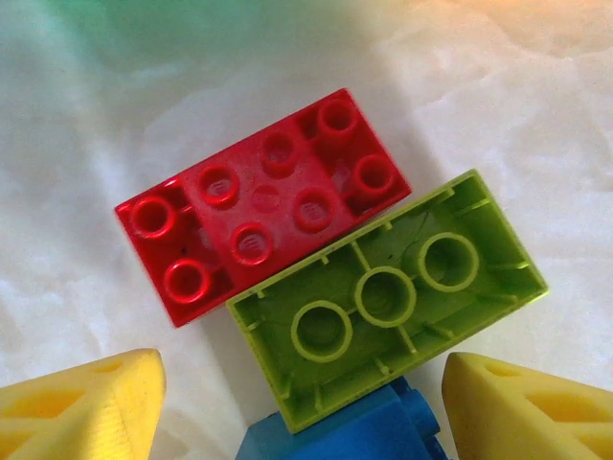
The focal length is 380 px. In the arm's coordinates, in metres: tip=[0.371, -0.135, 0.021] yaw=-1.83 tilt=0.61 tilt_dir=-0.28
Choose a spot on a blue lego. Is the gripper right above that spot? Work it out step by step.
Blue lego: at (337, 436)
Spot straight below the gripper: (303, 370)
Error right in the picture ≈ 0.006 m
Error up in the picture ≈ -0.009 m
Picture right, in the arm's axes = (cos(yaw), sin(yaw)) = (cos(-1.83), sin(-1.83)) = (-0.256, -0.967)
Picture up, in the arm's axes = (-sin(yaw), cos(yaw)) = (0.967, -0.256)
Move = error right × picture right + error up × picture up = 0.006 × (-0.256, -0.967) + (-0.009) × (0.967, -0.256) = (-0.010, -0.003) m
Goal = tip + move = (0.371, -0.135) + (-0.010, -0.003) = (0.361, -0.138) m
Distance to move = √((-0.010)² + (-0.003)²) = 0.010 m
Lined up (within 0.02 m)? 0.010 < 0.02, so yes
